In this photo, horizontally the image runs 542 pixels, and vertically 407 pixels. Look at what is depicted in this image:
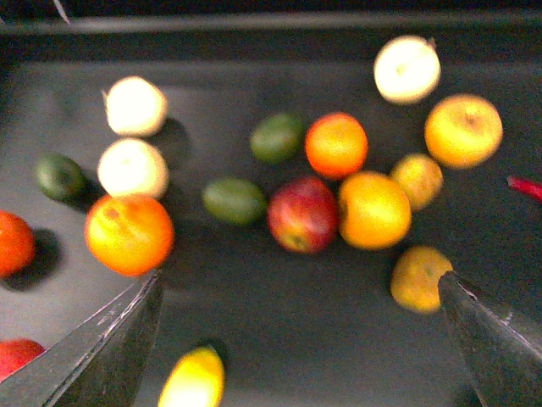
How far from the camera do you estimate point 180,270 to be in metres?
0.42

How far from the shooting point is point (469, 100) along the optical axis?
1.388ft

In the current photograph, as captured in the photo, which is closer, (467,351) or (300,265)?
(467,351)

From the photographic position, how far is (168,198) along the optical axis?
0.47 metres

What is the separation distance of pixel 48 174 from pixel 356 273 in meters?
0.42

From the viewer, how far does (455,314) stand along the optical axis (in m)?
0.09

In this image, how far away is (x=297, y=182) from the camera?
0.40 meters

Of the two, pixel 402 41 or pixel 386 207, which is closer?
pixel 386 207

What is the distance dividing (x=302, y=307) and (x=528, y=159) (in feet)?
1.19

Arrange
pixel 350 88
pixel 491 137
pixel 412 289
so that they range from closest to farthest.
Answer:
pixel 412 289 → pixel 491 137 → pixel 350 88

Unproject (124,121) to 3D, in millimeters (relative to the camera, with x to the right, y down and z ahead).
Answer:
(-211, -124, 484)

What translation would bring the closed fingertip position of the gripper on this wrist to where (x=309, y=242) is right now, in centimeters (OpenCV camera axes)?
(3.5, 1.6, 27.5)

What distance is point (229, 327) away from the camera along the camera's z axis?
386 millimetres

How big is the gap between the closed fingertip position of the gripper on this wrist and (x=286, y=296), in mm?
306

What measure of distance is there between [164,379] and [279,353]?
13.0 centimetres

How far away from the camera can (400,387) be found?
1.118 feet

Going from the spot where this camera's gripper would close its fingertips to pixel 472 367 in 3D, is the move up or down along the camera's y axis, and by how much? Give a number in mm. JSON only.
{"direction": "down", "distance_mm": 19}

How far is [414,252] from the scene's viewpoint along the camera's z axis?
36.9 cm

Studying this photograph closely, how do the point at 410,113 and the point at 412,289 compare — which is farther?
the point at 410,113

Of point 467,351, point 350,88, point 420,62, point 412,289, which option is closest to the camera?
point 467,351

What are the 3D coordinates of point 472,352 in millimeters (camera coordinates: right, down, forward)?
(52, 37, 86)

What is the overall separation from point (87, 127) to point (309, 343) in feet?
1.57

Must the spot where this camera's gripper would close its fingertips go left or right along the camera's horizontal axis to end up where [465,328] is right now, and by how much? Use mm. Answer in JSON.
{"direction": "right", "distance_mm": 43}

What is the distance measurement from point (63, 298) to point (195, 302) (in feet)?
0.57

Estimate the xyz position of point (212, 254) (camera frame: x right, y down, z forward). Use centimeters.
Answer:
(-7.4, 6.0, 42.8)

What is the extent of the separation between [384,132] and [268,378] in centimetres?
36.0

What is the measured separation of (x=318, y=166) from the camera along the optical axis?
0.43 meters
